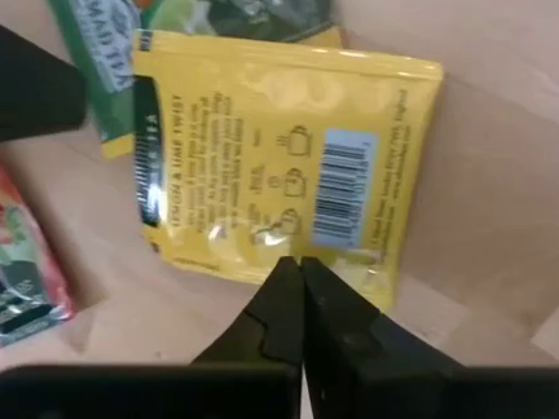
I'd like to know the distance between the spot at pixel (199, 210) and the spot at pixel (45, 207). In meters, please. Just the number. 0.068
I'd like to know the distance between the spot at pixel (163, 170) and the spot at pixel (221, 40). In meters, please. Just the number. 0.038
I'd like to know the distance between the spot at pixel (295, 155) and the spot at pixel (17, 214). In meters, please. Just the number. 0.109
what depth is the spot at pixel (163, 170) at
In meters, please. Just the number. 0.115
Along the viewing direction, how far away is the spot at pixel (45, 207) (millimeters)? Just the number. 146
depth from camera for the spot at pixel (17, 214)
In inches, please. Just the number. 5.8
